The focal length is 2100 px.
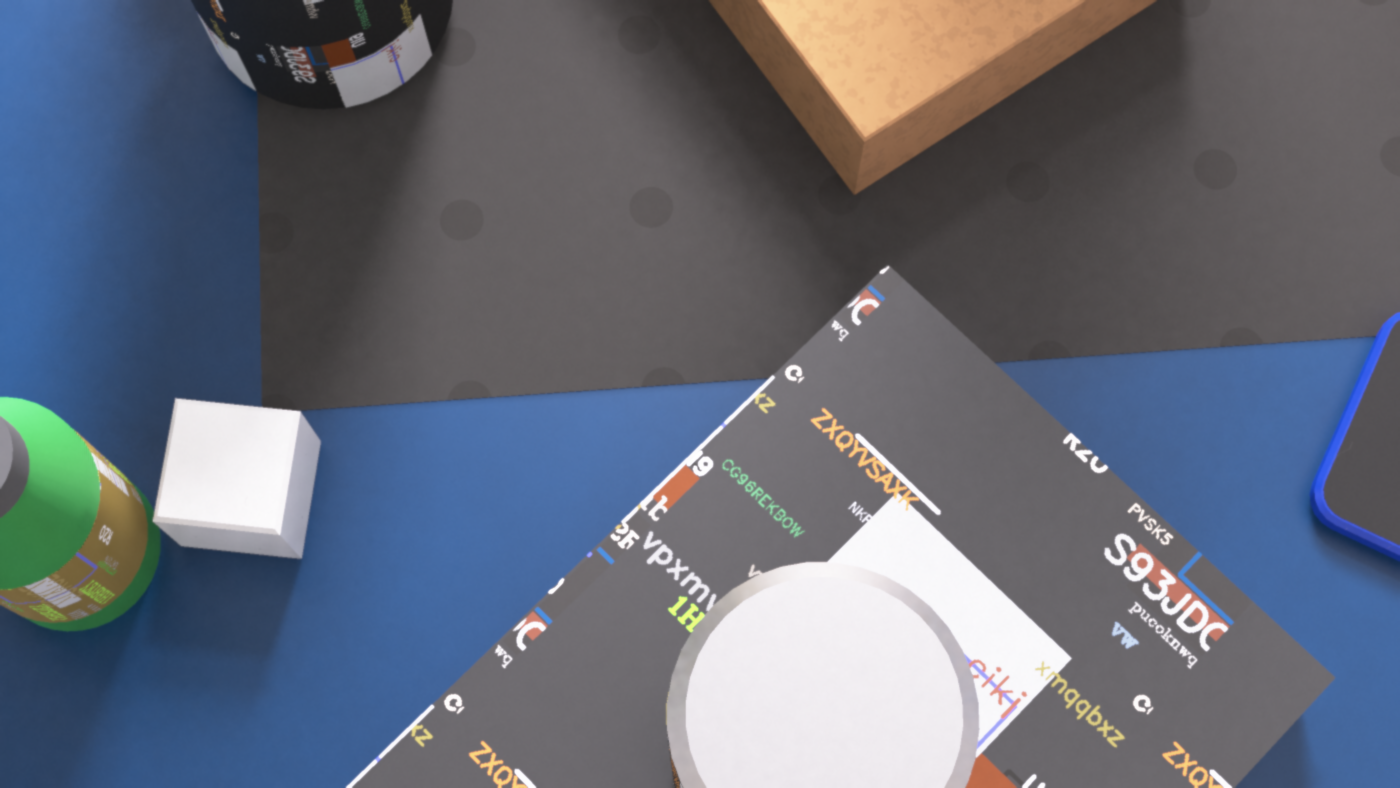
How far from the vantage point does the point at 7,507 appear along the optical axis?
19.90 inches

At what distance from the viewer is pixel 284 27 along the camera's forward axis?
1.893ft

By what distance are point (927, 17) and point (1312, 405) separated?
15.9cm

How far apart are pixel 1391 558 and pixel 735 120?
23.0 cm

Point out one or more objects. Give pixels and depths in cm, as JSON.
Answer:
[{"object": "block", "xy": [237, 478], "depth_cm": 56.9}]

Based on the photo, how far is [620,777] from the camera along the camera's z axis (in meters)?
0.56

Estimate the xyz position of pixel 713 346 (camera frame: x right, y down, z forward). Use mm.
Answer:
(4, -14, 615)

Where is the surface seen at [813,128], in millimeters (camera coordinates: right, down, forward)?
(34, -79, 625)

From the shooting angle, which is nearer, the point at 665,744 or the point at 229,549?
the point at 665,744

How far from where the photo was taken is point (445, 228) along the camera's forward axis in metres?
0.63

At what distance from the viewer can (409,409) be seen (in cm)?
61.1

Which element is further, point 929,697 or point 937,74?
point 937,74

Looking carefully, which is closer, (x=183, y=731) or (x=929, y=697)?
(x=929, y=697)

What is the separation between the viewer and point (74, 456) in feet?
1.73

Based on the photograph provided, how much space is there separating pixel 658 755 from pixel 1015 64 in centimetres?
22.5

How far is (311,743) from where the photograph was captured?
1.916 ft

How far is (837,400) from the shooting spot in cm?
58.3

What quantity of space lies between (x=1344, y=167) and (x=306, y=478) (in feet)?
1.05
